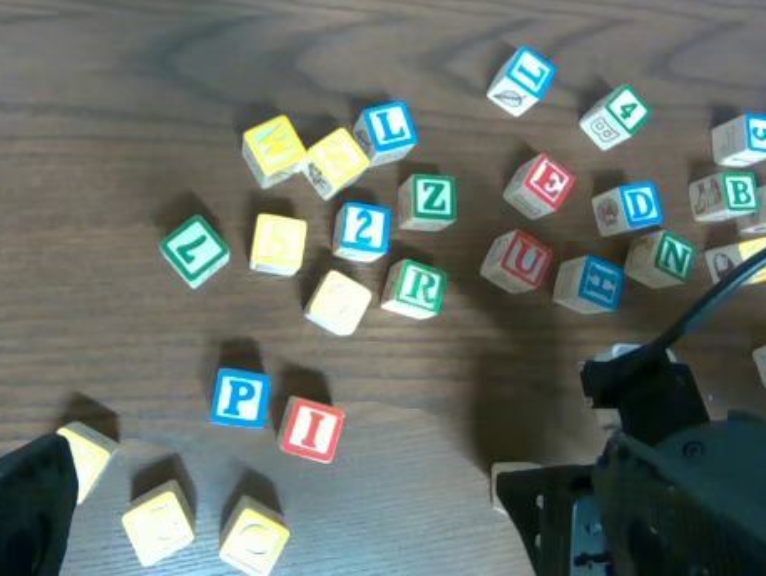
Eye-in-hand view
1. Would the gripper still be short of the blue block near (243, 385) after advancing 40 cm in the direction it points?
No.
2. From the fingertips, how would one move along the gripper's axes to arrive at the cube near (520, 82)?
Right 13.4 cm, up 2.6 cm, forward 33.0 cm.
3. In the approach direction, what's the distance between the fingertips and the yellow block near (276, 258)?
About 22.7 cm.
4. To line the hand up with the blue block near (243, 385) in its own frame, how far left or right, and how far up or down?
Left 4.9 cm, down 12.2 cm.
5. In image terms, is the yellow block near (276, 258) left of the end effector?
Yes.
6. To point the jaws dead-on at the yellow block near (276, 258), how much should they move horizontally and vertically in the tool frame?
Left 3.2 cm, down 6.3 cm.
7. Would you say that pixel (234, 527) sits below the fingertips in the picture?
Yes.
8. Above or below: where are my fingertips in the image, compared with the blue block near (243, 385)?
Below.
